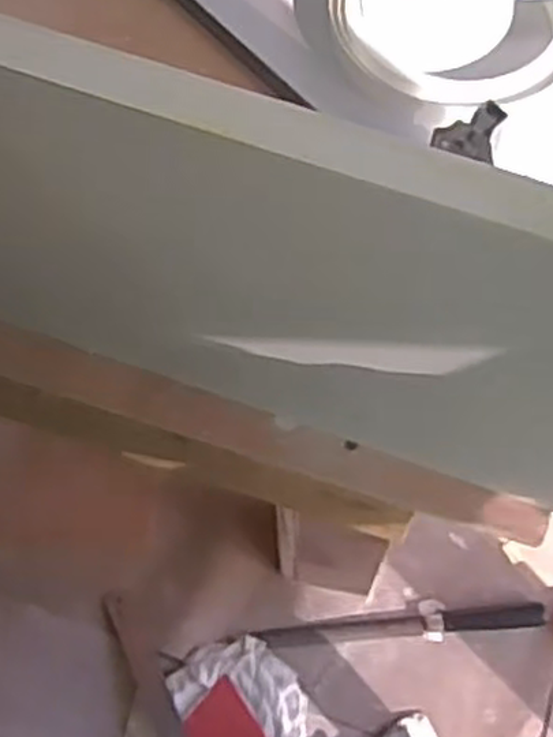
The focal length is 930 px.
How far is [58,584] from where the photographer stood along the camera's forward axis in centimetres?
105.8

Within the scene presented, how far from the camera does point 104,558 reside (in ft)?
3.483

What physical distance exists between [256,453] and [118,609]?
559 millimetres

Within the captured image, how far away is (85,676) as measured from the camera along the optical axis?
1.014 meters

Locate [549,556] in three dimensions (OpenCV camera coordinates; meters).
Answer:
(0.304, 0.205, 1.040)

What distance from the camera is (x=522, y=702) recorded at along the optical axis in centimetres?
97.7

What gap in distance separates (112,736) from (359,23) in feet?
2.398

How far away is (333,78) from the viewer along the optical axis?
604 millimetres

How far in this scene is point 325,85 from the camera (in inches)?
23.79

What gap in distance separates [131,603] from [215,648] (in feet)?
0.339

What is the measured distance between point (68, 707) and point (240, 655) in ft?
0.584

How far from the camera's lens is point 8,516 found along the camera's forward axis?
1.079 m

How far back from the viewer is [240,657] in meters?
0.995

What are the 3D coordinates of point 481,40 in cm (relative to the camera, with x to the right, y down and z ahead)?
(14.2, -22.7, 61.3)

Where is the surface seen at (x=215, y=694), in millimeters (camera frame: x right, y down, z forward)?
(-57, 319, 979)

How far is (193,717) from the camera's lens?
967mm
